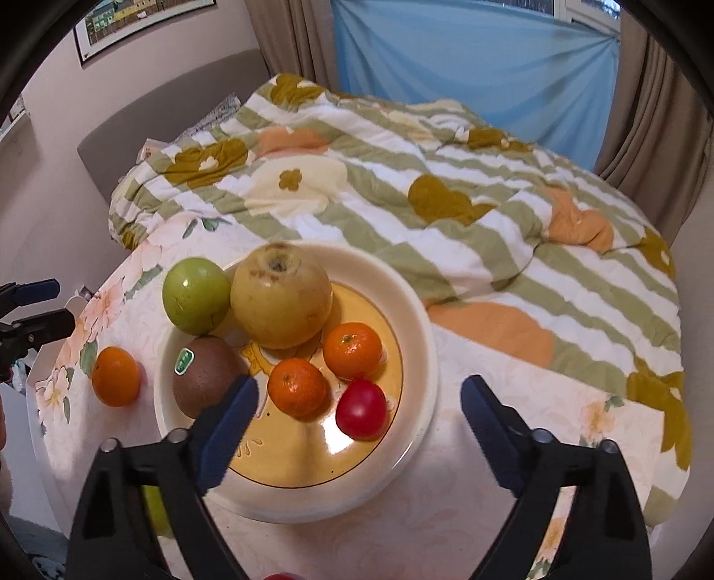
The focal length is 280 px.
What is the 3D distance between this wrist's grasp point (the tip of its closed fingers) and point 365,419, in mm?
31

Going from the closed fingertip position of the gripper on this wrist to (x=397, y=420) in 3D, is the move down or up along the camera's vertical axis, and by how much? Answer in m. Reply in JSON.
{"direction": "down", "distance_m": 0.034}

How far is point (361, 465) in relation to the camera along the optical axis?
0.145 metres

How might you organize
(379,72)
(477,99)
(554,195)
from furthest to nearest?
(379,72) → (477,99) → (554,195)

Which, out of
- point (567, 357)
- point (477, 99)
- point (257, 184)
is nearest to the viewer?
point (567, 357)

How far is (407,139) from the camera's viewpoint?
0.672 metres

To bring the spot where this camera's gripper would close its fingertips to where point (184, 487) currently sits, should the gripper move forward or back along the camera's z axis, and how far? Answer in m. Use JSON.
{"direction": "back", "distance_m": 0.084}

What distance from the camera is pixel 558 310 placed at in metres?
0.388

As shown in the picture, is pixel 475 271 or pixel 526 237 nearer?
pixel 475 271

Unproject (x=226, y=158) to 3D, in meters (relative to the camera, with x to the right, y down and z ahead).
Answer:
(-0.461, -0.512, 0.777)

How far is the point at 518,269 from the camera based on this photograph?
43.7 cm

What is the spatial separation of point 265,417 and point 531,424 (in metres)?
0.189

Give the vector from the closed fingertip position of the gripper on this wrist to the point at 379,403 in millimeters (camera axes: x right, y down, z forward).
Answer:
(11, 20, 18)

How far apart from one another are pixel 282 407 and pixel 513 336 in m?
0.321

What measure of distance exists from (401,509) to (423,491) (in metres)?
0.018

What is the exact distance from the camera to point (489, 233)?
1.353 feet

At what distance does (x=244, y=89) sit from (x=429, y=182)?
128.9 centimetres

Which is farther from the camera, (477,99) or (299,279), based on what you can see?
(477,99)

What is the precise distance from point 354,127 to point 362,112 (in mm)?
63

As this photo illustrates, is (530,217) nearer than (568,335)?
No

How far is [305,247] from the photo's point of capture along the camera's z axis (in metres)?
0.215

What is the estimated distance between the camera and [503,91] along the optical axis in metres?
0.789

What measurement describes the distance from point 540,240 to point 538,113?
0.844 meters

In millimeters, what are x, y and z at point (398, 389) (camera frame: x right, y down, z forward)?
(26, 55, 171)

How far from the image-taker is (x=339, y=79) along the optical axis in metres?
1.070

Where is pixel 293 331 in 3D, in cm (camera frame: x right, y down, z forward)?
(-4.0, 1.7, 16.7)

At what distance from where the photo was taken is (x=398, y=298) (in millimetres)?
185
